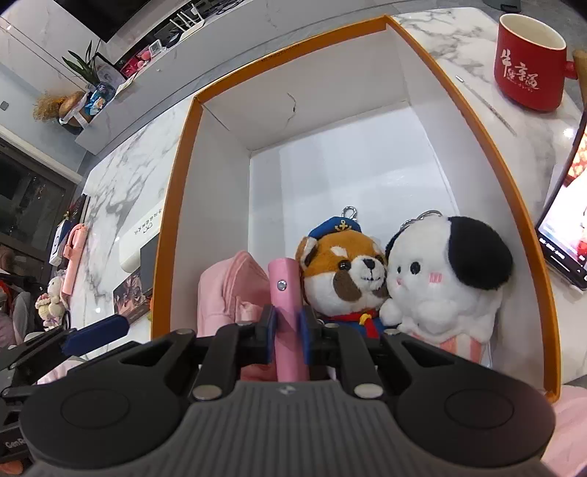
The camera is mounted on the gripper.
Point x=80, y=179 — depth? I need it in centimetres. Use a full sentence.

Measured from the camera, point x=80, y=179 is 216.3 cm away.

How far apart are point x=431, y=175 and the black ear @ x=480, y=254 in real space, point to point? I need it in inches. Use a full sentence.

The distance from point x=431, y=175 to the black ear @ x=480, y=254 is 5.5 in.

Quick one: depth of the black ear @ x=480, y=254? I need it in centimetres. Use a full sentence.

The camera is separated from the black ear @ x=480, y=254 by 10.8 cm.

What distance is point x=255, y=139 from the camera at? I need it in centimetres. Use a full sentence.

Looking through the camera, point x=255, y=139 is about 31.5 cm away.

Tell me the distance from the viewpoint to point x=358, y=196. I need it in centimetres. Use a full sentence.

Looking through the camera, point x=358, y=196 is about 25.1 cm away.

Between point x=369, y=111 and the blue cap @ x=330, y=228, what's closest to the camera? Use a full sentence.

From the camera's viewpoint, the closer of point x=369, y=111 and the blue cap @ x=330, y=228 is the blue cap @ x=330, y=228.

